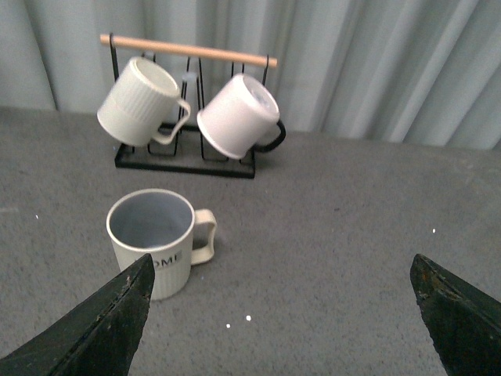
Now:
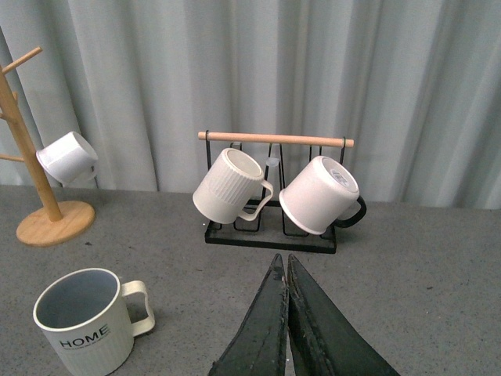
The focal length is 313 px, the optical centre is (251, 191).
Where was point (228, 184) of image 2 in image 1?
[139, 99]
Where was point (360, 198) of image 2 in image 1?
[280, 122]
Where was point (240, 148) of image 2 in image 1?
[153, 60]
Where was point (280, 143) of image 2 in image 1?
[199, 58]
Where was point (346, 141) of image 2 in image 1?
[269, 59]
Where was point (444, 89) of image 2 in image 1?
[368, 17]
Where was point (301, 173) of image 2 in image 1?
[221, 92]
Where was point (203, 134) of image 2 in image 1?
[106, 38]
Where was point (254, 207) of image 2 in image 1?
[170, 128]
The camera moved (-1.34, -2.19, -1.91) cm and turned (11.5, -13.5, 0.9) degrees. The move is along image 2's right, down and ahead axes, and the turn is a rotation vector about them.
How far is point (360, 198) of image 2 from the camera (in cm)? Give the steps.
In image 1: (280, 122)
Lens distortion: small
With the camera's turn undone = (280, 122) rotated by (-11.5, 13.5, -0.9) degrees = (355, 183)
Disparity in y = 183 − 198 = -15 px
Pixels from centre = 183 − 191 = -8 px
Depth = (focal length × move down − pixels from centre × move ahead) ÷ disparity = (313 × (-2.19) − (-8) × (-1.91)) ÷ (-15) = (-685.47 − 15.28) ÷ (-15) = -700.75 ÷ (-15) = 46.7 cm
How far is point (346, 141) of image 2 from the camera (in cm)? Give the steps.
In image 1: (269, 59)
Lens distortion: small
With the camera's turn undone = (269, 59) rotated by (-11.5, 13.5, -0.9) degrees = (341, 124)
Disparity in y = 124 − 141 = -17 px
Pixels from centre = 124 − 191 = -67 px
Depth = (focal length × move down − pixels from centre × move ahead) ÷ disparity = (313 × (-2.19) − (-67) × (-1.91)) ÷ (-17) = (-685.47 − 127.97) ÷ (-17) = -813.44 ÷ (-17) = 47.8 cm
